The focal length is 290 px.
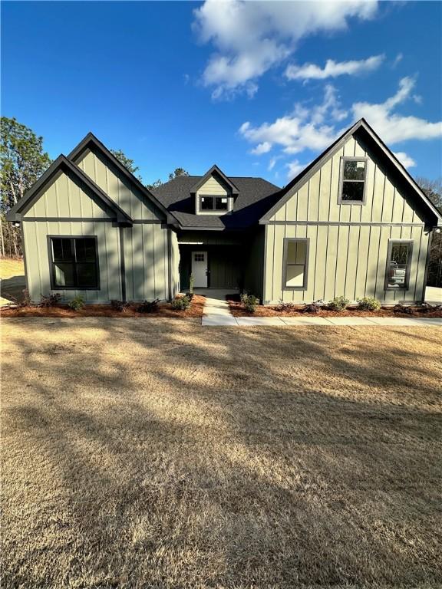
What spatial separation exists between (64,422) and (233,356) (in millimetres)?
3209

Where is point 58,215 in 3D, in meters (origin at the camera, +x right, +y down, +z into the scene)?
(-5.85, -2.84, 10.31)

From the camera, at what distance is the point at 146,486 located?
8.03 feet

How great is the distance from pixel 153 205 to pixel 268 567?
408 inches

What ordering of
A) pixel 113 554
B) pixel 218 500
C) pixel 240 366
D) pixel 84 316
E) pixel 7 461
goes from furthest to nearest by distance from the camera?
pixel 84 316 > pixel 240 366 > pixel 7 461 > pixel 218 500 > pixel 113 554

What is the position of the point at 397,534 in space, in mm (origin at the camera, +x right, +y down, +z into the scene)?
(1271, 1729, 2057)

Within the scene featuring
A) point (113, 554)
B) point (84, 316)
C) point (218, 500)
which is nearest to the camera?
point (113, 554)

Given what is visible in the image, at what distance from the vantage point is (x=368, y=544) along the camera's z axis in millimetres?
1990

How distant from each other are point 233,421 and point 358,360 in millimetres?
3345

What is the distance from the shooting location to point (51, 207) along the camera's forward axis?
10.2 metres

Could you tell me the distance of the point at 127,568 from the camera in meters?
1.81

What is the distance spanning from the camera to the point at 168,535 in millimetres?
2023

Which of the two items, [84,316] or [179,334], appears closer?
[179,334]

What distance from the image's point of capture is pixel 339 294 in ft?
36.0

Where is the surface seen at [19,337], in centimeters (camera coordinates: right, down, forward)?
(-488, 103, 693)

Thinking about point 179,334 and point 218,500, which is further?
point 179,334

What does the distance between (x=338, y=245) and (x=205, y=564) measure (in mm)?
10664

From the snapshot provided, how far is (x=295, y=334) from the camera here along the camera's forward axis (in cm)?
739

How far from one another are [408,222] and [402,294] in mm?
2714

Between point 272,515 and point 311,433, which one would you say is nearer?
point 272,515

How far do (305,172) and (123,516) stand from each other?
12.0m

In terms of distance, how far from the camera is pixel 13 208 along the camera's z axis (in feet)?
31.9

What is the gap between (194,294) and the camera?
13648 millimetres
